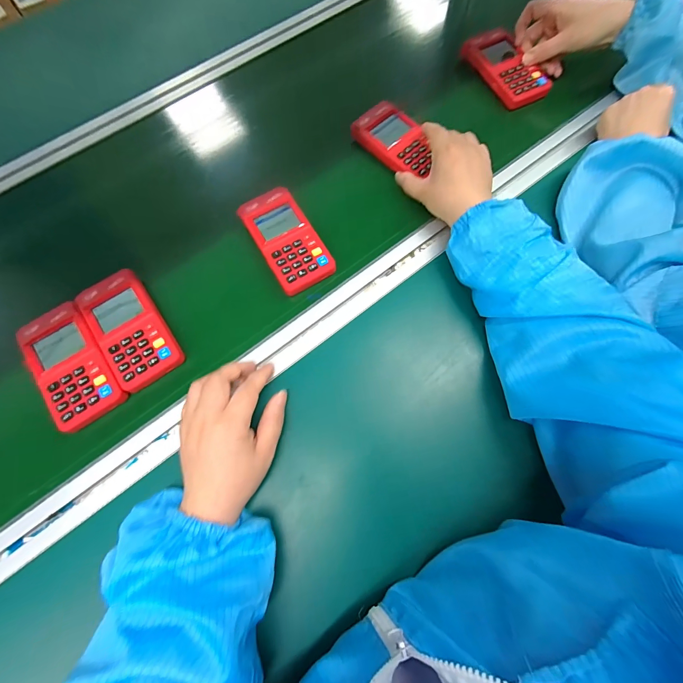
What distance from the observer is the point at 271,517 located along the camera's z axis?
338 mm

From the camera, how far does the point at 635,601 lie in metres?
0.159

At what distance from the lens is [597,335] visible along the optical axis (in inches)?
11.34

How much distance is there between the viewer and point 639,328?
0.928 ft

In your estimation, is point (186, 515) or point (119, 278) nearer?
point (186, 515)

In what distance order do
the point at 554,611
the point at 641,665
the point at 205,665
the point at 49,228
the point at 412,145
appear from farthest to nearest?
the point at 49,228 → the point at 412,145 → the point at 205,665 → the point at 554,611 → the point at 641,665

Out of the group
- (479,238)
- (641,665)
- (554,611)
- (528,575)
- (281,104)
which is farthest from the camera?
(281,104)

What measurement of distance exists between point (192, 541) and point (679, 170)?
2.015ft

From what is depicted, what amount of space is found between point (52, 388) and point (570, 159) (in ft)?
2.248

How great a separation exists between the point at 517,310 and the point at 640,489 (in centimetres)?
17.5

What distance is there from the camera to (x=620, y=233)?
0.370 m

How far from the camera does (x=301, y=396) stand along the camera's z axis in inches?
14.38

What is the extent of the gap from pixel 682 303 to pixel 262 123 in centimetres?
105.5

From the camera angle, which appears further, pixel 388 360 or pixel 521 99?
pixel 521 99

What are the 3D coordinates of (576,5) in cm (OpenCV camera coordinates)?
(32.0, -45.8, 45.4)

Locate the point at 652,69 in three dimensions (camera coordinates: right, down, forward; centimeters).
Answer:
(41.7, -36.4, 44.7)

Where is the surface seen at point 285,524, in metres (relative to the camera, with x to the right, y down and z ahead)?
(-0.057, 0.184, 0.336)

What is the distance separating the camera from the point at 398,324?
39.7 centimetres

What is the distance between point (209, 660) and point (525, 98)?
0.723 metres

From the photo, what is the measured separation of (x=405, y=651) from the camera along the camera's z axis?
0.682 feet

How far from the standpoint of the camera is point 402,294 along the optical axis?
0.403m

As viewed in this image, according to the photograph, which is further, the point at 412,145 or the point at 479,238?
the point at 412,145

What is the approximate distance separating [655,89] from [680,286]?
11.75 inches
